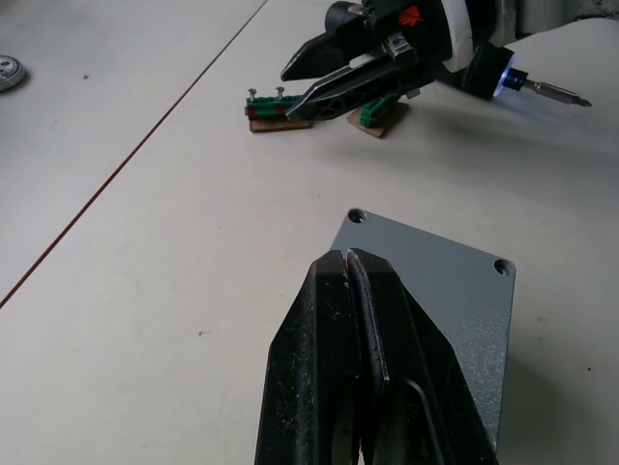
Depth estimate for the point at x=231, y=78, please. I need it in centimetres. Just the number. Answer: 31.9
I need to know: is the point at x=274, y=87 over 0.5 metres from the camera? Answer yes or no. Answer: No
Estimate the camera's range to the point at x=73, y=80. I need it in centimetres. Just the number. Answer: 30.4
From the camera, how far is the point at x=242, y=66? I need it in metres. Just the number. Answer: 0.331
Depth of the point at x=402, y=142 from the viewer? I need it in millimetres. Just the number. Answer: 282
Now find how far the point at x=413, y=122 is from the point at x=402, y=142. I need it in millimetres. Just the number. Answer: 29
